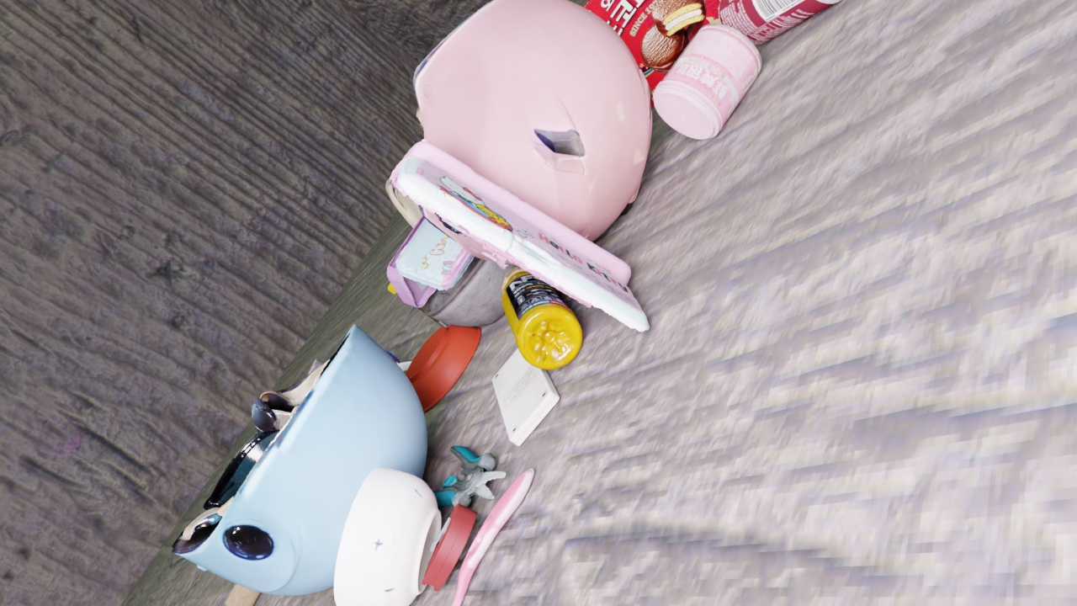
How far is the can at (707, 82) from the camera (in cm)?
67.4
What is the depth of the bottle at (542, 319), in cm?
69.3
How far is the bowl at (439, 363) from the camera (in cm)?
90.1
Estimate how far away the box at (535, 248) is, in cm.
57.2
